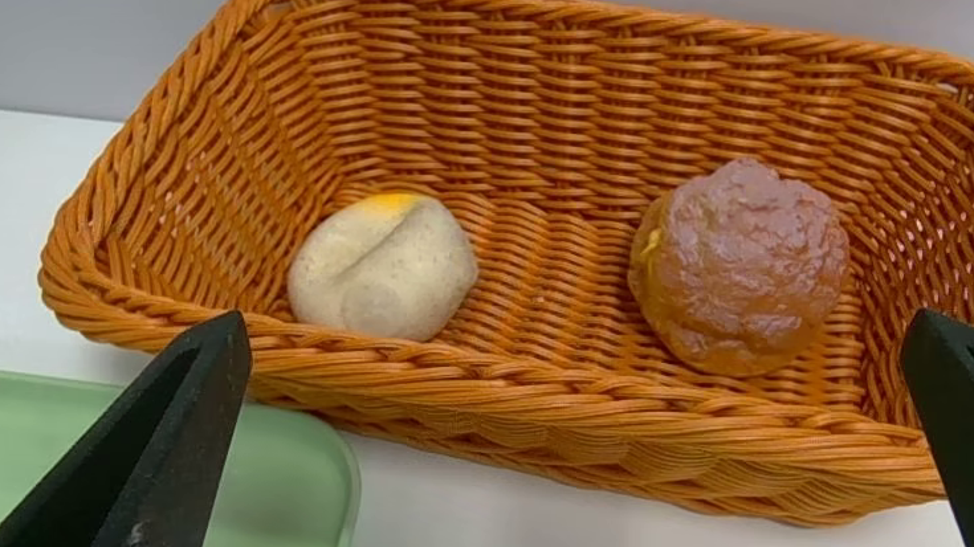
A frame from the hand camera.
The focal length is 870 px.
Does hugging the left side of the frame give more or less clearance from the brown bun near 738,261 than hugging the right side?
more
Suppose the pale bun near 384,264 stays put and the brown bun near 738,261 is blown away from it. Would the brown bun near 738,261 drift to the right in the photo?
yes
